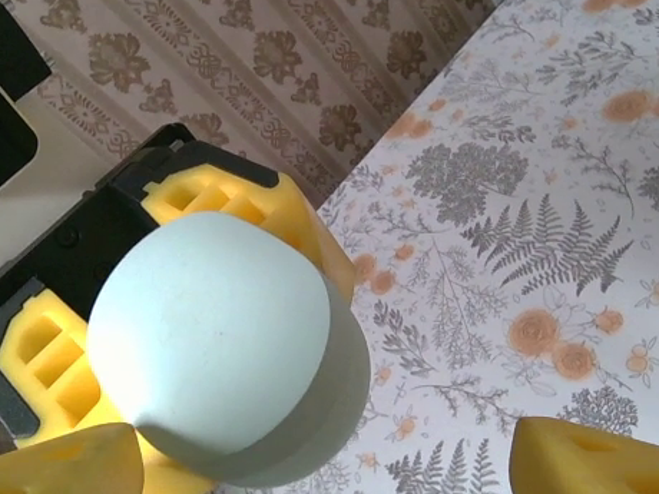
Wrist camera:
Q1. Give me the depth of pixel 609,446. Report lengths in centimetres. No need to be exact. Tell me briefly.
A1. From the lens, pixel 609,446 is about 8 centimetres away.

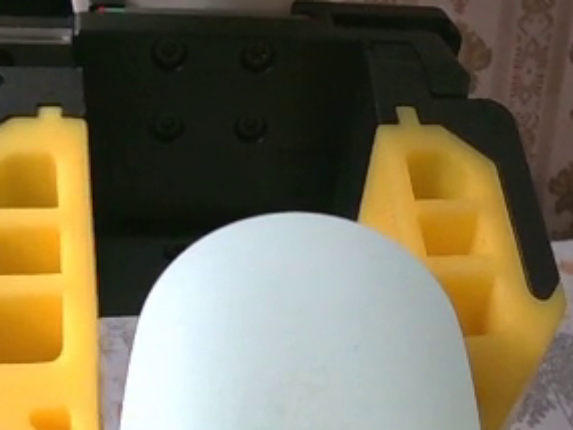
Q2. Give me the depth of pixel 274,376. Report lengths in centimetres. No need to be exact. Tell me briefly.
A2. From the lens, pixel 274,376 is about 9 centimetres away.

